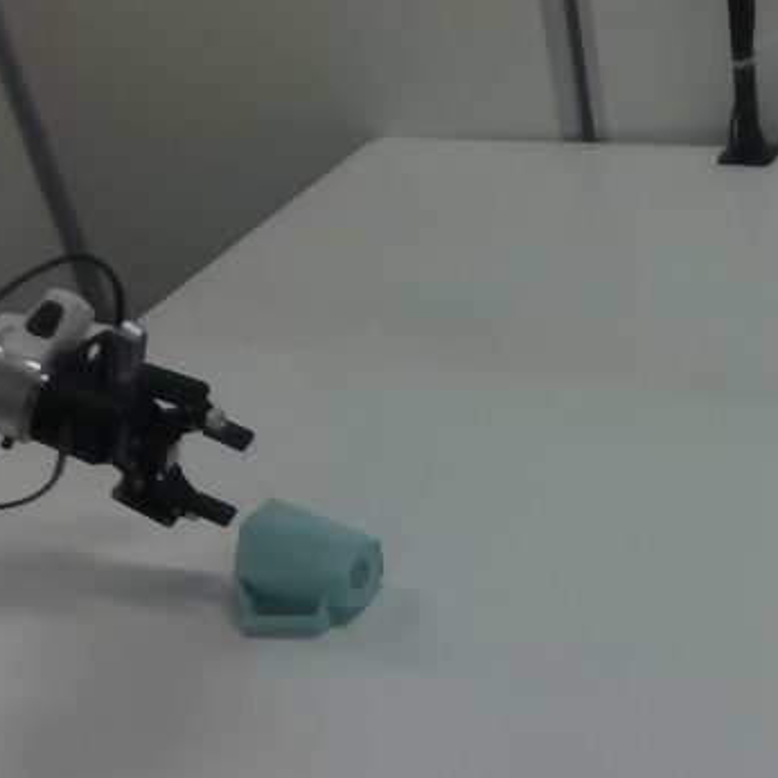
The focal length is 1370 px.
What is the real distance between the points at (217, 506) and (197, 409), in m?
0.111
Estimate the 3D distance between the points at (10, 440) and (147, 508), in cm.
12.5
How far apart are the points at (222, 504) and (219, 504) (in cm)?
0.2
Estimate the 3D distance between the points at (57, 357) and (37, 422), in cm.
5.7
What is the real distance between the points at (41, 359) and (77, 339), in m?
0.054
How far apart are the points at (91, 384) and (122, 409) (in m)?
0.034
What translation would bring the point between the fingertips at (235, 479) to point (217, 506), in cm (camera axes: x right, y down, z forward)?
-2.2, 2.4, 2.9
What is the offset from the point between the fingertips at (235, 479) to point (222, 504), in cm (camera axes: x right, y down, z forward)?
-1.9, 2.2, 3.3
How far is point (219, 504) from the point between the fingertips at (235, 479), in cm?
4.4
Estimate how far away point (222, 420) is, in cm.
111.7
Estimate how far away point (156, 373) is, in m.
1.112
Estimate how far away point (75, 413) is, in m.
1.115
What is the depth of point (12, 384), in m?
1.108
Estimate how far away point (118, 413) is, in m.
1.126
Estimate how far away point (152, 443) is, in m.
1.136
